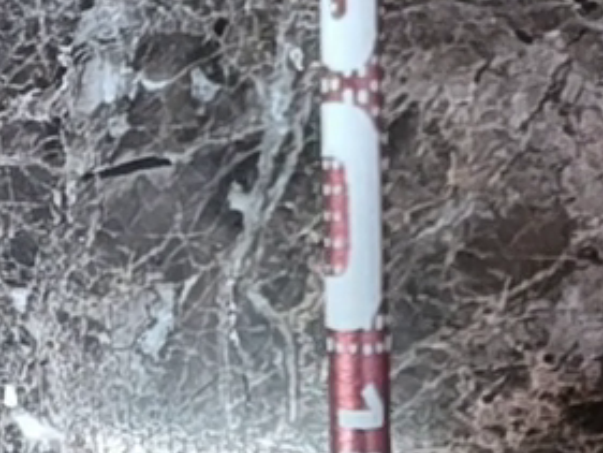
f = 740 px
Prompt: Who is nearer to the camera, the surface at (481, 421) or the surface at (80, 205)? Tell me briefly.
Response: The surface at (481, 421) is nearer.

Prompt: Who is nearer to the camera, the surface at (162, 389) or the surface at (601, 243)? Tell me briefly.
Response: The surface at (601, 243) is nearer.

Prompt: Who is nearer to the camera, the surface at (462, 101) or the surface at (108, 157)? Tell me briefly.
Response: The surface at (462, 101) is nearer.

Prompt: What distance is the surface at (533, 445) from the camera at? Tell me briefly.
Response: It's 4.7 in away.

